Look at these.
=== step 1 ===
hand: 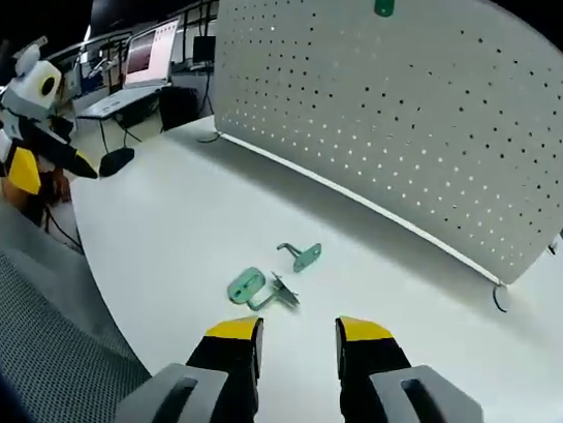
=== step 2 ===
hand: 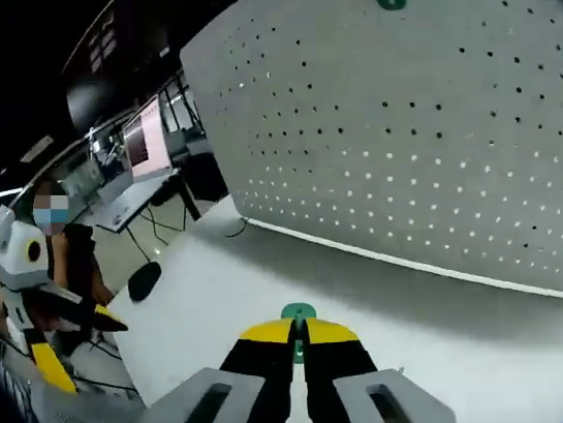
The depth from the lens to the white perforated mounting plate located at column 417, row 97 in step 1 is 20.8 centimeters.
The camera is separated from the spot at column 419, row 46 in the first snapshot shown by 16.8 centimeters.
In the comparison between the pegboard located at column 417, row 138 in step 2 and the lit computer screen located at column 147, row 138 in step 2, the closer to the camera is the pegboard.
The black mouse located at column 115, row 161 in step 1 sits 37.1 centimeters from the camera.
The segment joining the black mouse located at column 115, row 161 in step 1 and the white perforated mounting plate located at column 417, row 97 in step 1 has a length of 56.1 centimeters.
